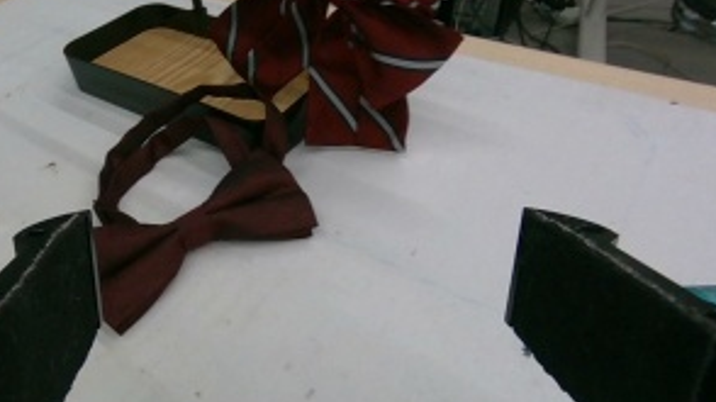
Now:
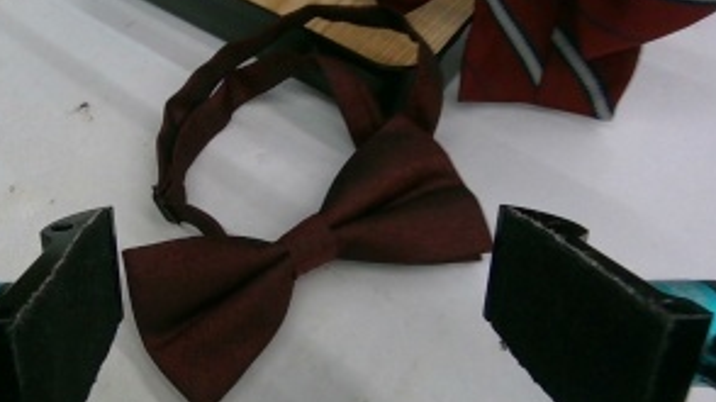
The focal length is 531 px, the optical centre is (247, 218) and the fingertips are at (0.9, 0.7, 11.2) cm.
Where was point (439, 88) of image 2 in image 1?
[289, 136]
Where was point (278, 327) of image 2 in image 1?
[172, 279]
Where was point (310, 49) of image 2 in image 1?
[204, 116]
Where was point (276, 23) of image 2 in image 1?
[178, 99]
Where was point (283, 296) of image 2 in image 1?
[175, 257]
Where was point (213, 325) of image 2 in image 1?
[126, 275]
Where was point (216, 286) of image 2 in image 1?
[129, 251]
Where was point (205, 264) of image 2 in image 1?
[123, 237]
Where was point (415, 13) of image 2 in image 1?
[277, 94]
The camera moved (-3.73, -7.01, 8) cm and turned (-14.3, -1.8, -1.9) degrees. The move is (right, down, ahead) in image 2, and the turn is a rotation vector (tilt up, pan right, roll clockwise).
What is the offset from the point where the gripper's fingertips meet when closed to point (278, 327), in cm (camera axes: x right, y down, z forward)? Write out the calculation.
Same point in image 1: (172, 279)
Lens distortion: small
With the camera's turn undone = (172, 279) rotated by (14.3, 1.8, 1.9) degrees = (189, 144)
Disparity in y = 144 − 327 = -183 px
Pixels from centre = 144 − 218 = -74 px
Depth = (focal length × move down − pixels from centre × move ahead) ÷ disparity = (531 × (-7.01) − (-74) × 8) ÷ (-183) = (-3722.31 − (-592)) ÷ (-183) = -3130.31 ÷ (-183) = 17.1 cm
Right of the camera = (x − centre x) × depth ÷ focal length = (278 − 247) × 17.1 ÷ 531 = 1.0 cm
Down from the camera = (y − centre y) × depth ÷ focal length = (327 − 218) × 17.1 ÷ 531 = 3.5 cm
From the fingertips = (right, down, depth) − fingertips = (1.0, 3.5, 17.1) − (0.9, 0.7, 11.2) = (0.1, 2.8, 5.9) cm
Between the fingers? no
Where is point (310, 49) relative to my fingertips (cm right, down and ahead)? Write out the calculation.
Same point in image 1: (204, 116)
Lens distortion: small
With the camera's turn undone = (204, 116) rotated by (14.3, 1.8, 1.9) degrees = (224, -32)
Disparity in x = 224 − 310 = -86 px
Pixels from centre = 224 − 247 = -23 px
Depth = (focal length × move right − pixels from centre × move ahead) ÷ disparity = (531 × (-3.73) − (-23) × 8) ÷ (-86) = (-1980.63 − (-184)) ÷ (-86) = -1796.63 ÷ (-86) = 20.9 cm
Right of the camera = (x − centre x) × depth ÷ focal length = (310 − 247) × 20.9 ÷ 531 = 2.5 cm
Down from the camera = (y − centre y) × depth ÷ focal length = (49 − 218) × 20.9 ÷ 531 = -6.7 cm
From the fingertips = (right, down, depth) − fingertips = (2.5, -6.7, 20.9) − (0.9, 0.7, 11.2) = (1.6, -7.4, 9.7) cm
Between the fingers? no
